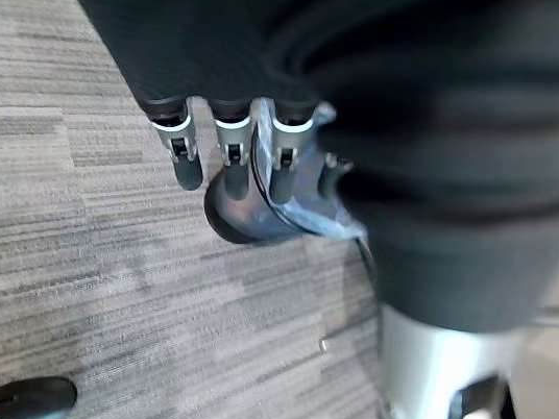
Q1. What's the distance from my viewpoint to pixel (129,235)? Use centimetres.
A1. 58.5 centimeters

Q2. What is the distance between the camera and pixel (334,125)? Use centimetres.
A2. 7.0 centimeters

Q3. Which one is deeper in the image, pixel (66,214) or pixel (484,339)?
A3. pixel (66,214)

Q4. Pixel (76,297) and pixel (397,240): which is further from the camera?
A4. pixel (76,297)

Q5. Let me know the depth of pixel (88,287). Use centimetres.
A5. 54.1 centimeters

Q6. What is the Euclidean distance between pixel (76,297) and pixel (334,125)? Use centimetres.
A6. 59.8 centimeters

